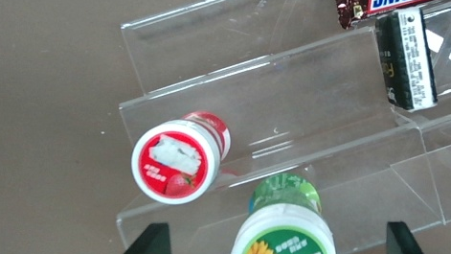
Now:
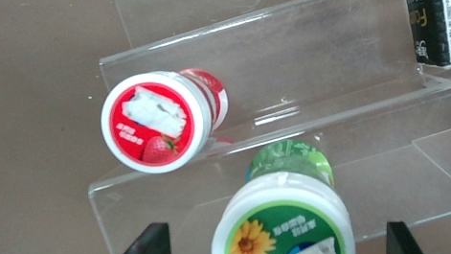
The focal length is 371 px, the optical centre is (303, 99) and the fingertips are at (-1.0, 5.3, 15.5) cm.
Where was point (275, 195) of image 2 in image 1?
[276, 222]
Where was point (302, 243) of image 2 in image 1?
out of view
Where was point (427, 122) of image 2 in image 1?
[395, 156]
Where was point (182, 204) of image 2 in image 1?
[196, 227]
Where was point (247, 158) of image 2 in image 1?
[250, 189]
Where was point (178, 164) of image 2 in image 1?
[195, 196]
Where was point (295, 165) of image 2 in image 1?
[290, 197]
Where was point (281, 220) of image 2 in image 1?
[281, 241]
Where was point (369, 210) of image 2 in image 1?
[350, 229]
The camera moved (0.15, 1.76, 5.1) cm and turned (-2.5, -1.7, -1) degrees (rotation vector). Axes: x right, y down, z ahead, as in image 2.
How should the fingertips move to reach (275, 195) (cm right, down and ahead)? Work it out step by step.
Match in image 1: (276, 222)
Lens distortion: small, but there's too little parallax to triangulate reliably
Estimated depth ≈ 13.5 cm
Right of the camera = (x - centre x) · depth / focal length = (275 - 303) · 13.5 / 371 = -1.0 cm
Down from the camera = (y - centre y) · depth / focal length = (195 - 99) · 13.5 / 371 = 3.5 cm
Offset = (right, down, depth) - fingertips = (-1.0, 3.5, 13.5) - (-1.0, 5.3, 15.5) = (0.0, -1.8, -2.0) cm
Between the fingers? no
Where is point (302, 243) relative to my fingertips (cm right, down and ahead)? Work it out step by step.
Match in image 1: out of view, so can't triangulate
Estimated depth ≈ 13.5 cm
Right of the camera = (x - centre x) · depth / focal length = (302 - 303) · 13.5 / 371 = 0.0 cm
Down from the camera = (y - centre y) · depth / focal length = (243 - 99) · 13.5 / 371 = 5.2 cm
Offset = (right, down, depth) - fingertips = (0.0, 5.2, 13.5) - (-1.0, 5.3, 15.5) = (1.0, -0.1, -2.0) cm
Between the fingers? yes
